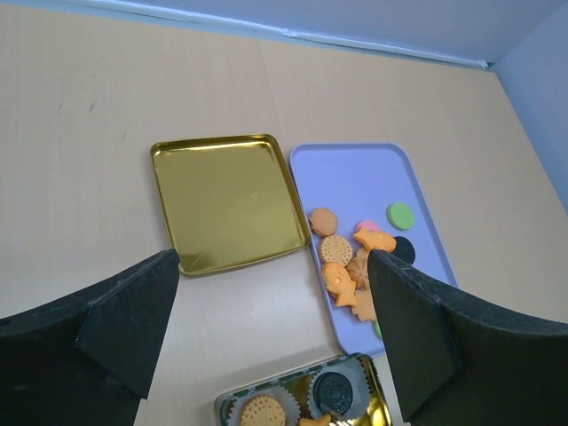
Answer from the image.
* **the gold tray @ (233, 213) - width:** 0.176 m
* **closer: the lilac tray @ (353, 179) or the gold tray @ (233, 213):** The gold tray
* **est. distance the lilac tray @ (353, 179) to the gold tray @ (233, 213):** 0.199 m
